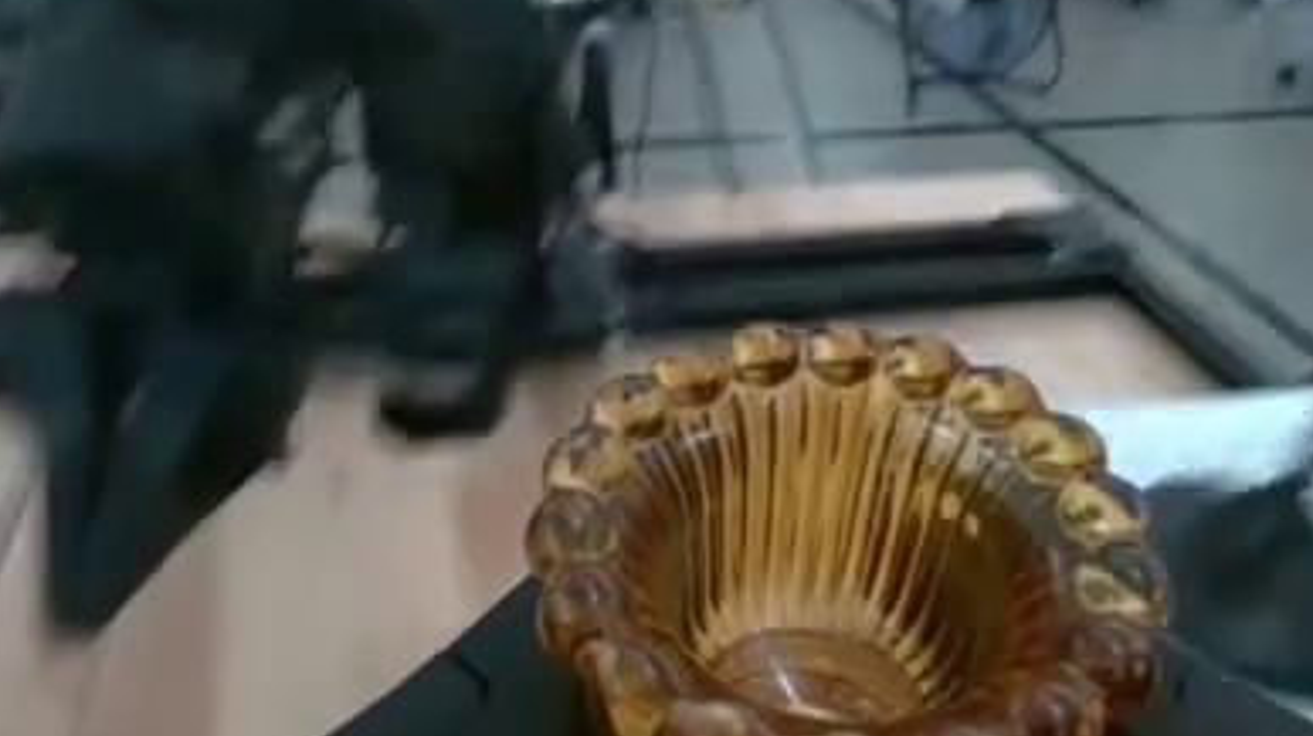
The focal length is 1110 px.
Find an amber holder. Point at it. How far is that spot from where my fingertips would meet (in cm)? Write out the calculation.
Where the fingertips would meet: pixel (792, 570), depth ≈ 10.9 cm
Amber holder: pixel (832, 622), depth ≈ 9.5 cm
Forward = object depth - fingertip depth = 9.5 - 10.9 = -1.4 cm
Right of the fingertips ≈ 0.2 cm
Down from the fingertips ≈ 0.2 cm
Straight-line distance = sqrt(forward^2 + right^2 + down^2) = sqrt((-1.4)^2 + 0.2^2 + 0.2^2) = 1.4 cm
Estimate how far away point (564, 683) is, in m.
0.07
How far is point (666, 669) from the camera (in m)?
0.07
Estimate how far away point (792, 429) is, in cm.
9.0
